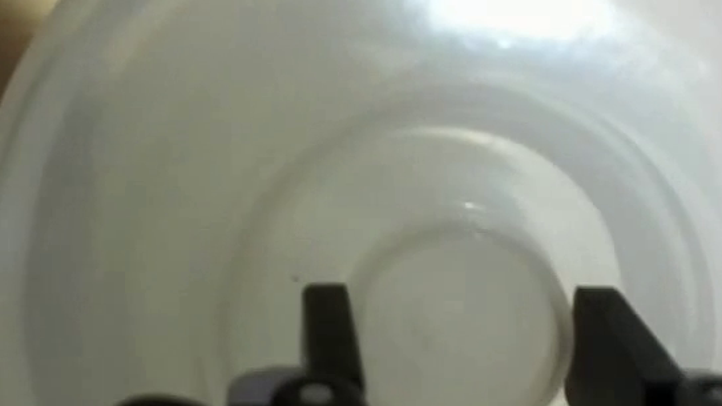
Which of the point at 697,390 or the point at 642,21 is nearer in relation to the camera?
the point at 697,390

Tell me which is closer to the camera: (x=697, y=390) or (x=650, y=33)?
(x=697, y=390)

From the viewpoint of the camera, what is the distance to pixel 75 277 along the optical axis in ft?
0.639

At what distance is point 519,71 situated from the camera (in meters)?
0.198

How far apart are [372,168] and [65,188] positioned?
2.46 inches

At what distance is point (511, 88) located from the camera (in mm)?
199

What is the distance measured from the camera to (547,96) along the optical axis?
0.654 feet

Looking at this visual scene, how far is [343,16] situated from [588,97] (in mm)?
51

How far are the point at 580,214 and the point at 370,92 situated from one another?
50mm

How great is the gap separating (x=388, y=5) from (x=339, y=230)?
0.046 meters

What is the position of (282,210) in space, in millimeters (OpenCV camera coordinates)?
(-16, 2, 201)

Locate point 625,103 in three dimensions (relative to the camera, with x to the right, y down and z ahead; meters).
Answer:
(0.052, -0.020, 0.199)

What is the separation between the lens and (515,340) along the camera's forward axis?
19.7 cm

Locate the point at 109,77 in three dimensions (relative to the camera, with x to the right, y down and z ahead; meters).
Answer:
(-0.050, -0.025, 0.191)

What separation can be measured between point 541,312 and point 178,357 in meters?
0.075

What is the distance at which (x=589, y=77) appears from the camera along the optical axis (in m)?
0.198

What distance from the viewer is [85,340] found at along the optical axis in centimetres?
19.6

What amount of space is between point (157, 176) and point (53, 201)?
0.070ft

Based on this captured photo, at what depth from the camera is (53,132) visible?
0.627 feet

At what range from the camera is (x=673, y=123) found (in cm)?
20.0

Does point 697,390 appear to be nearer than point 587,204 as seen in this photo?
Yes
